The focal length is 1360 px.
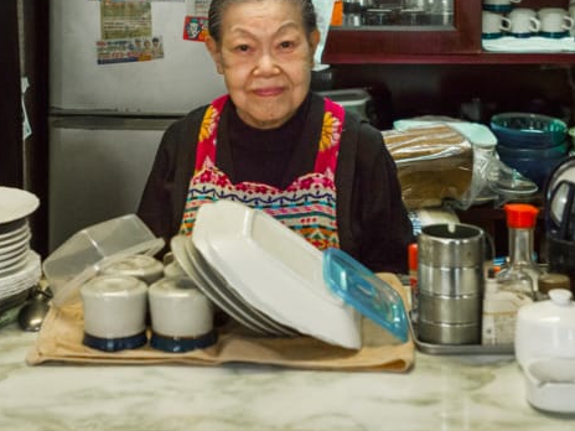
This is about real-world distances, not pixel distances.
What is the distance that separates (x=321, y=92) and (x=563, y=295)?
327 centimetres

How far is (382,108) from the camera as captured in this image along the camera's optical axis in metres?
5.45

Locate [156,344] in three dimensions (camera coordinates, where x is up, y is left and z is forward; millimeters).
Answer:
(-201, 203, 2132)

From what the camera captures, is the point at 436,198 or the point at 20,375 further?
the point at 436,198

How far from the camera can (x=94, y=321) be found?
2123 millimetres

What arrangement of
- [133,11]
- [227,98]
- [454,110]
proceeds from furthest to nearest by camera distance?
1. [454,110]
2. [133,11]
3. [227,98]

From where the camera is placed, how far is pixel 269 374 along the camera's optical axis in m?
2.05

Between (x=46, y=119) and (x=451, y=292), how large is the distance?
2.88 meters

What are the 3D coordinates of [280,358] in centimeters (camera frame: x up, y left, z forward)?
(-22, 1, 208)

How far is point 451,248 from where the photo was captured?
6.96ft

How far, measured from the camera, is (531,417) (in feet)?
6.11

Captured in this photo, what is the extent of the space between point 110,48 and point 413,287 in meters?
2.51

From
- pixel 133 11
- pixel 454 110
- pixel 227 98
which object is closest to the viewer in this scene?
pixel 227 98

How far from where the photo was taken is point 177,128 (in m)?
3.31

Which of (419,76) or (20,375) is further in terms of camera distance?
(419,76)

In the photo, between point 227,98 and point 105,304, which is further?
point 227,98

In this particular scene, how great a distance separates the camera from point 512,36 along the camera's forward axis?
505 centimetres

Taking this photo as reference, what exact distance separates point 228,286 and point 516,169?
3.14m

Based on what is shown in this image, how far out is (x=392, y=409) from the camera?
190cm

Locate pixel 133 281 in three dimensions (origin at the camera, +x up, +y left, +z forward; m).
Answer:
(-0.10, 0.24, 2.16)

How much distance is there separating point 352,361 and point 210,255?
27 cm

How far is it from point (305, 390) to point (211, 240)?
269 millimetres

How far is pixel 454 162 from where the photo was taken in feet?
15.0
